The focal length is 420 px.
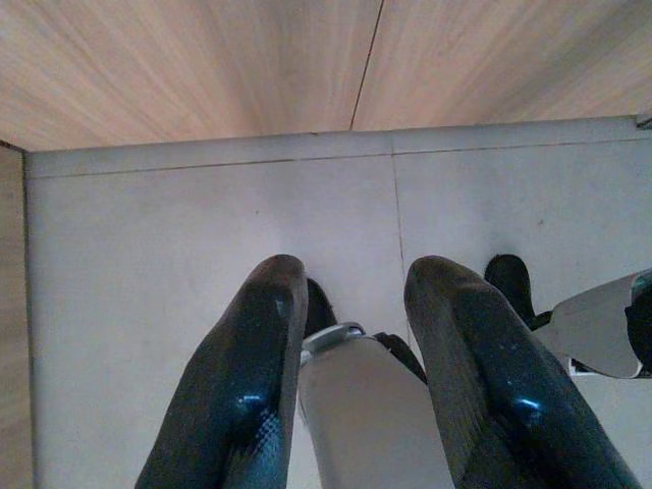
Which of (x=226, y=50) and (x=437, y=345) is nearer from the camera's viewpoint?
(x=437, y=345)

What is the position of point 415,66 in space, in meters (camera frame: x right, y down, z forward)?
(0.092, -0.189, 0.441)

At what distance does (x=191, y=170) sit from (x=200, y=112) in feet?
0.508

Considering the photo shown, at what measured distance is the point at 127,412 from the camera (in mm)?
637

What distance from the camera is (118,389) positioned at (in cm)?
63.7

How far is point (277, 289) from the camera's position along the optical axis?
7.5 cm

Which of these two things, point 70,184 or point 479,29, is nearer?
point 479,29

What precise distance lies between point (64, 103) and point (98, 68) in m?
0.102

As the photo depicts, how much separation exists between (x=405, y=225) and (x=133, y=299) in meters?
0.443

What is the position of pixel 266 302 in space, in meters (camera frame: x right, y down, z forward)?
(-0.011, 0.010, 0.072)

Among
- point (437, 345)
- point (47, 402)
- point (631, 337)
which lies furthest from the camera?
point (47, 402)

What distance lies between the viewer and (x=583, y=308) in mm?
431

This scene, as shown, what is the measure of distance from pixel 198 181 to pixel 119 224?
0.138 m

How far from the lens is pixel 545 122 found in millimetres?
688

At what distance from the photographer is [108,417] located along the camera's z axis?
0.634 m

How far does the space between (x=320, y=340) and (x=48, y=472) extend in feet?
1.842

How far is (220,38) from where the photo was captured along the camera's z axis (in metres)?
0.359

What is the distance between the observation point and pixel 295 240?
657mm

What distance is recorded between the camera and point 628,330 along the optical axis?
36.7 centimetres

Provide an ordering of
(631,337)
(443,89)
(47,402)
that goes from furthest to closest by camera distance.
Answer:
(47,402) > (443,89) > (631,337)

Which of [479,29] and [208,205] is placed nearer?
[479,29]

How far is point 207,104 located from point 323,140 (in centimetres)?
21.9

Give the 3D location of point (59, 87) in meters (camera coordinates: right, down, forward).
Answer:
(-0.275, -0.161, 0.421)
